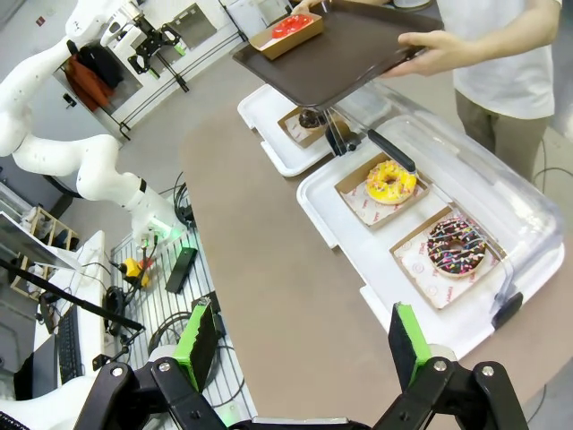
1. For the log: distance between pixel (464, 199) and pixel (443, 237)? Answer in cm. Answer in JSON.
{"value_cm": 9.9}
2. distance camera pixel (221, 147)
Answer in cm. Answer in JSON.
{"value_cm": 95.8}
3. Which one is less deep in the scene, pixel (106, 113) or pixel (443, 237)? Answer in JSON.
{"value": "pixel (443, 237)"}
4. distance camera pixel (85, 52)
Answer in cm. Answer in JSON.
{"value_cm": 266.4}
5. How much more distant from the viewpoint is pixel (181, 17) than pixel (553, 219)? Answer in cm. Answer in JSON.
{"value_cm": 259.0}
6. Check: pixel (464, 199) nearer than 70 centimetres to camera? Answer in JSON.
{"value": true}
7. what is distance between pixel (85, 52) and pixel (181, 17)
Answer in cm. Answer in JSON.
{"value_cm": 112.4}
